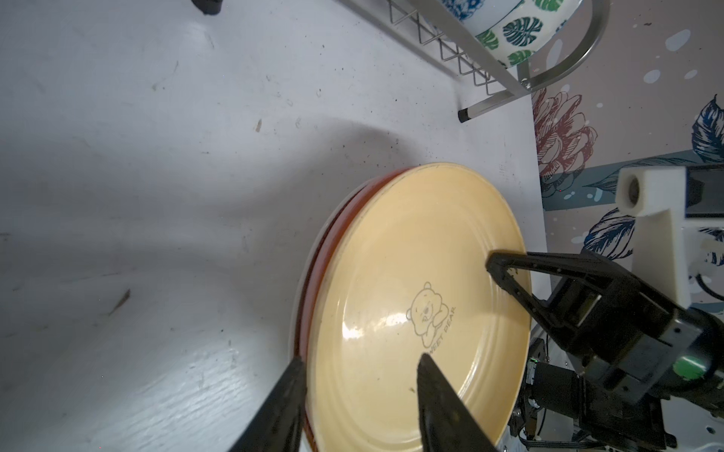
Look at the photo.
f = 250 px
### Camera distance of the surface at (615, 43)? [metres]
around 0.556 metres

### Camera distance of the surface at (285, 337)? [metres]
around 0.161 metres

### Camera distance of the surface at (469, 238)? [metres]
around 0.214 metres

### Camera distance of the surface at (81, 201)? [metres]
around 0.106 metres

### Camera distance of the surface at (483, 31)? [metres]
around 0.183 metres

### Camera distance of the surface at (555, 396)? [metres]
around 0.382 metres

